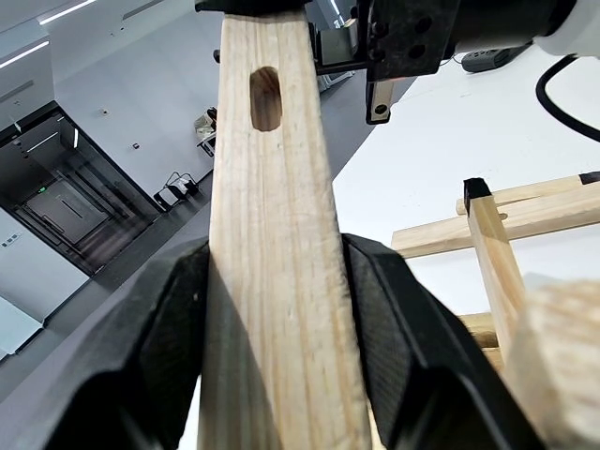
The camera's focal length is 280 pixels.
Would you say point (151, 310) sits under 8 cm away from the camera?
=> yes
